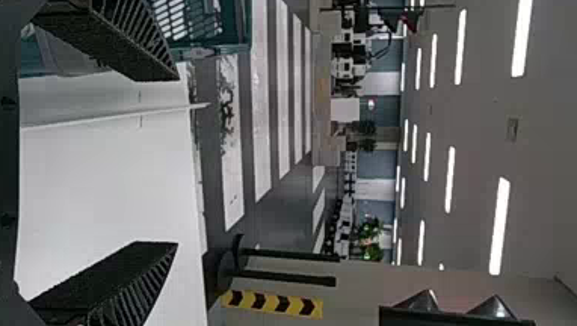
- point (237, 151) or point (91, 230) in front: point (91, 230)
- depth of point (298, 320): 248 centimeters
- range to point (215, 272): 249 centimeters
